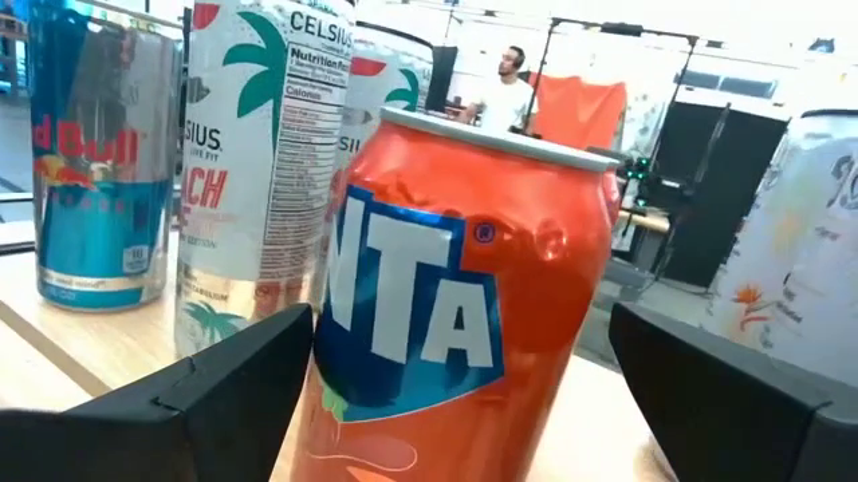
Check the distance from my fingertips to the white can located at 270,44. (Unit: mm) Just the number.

108

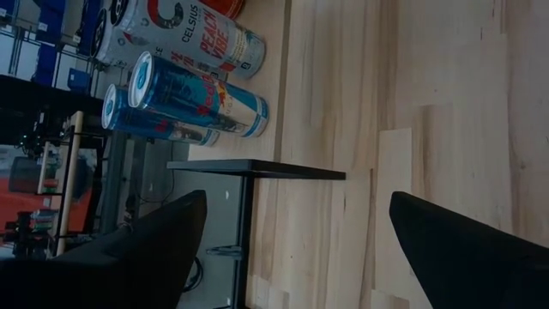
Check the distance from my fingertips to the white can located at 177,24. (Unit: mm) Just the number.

225

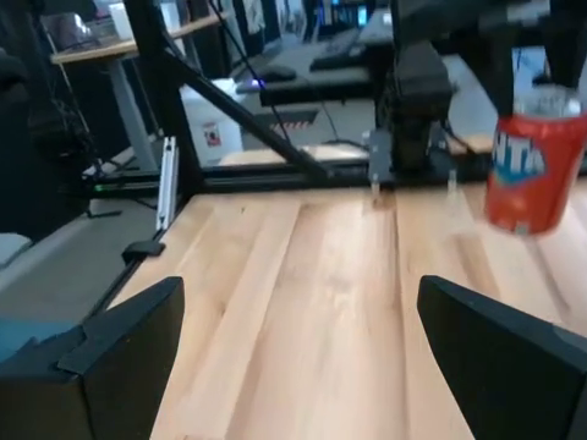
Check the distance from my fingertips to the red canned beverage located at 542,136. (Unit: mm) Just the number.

288

